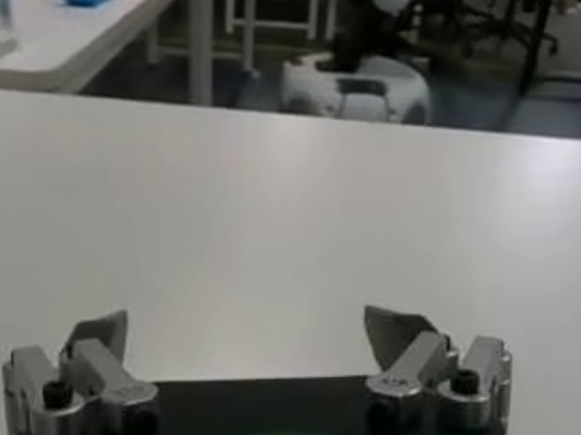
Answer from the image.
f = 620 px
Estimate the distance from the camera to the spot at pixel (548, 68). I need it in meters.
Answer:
approx. 3.527 m
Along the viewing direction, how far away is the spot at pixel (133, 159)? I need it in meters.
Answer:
approx. 0.527 m
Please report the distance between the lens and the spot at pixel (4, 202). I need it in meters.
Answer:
approx. 0.456 m
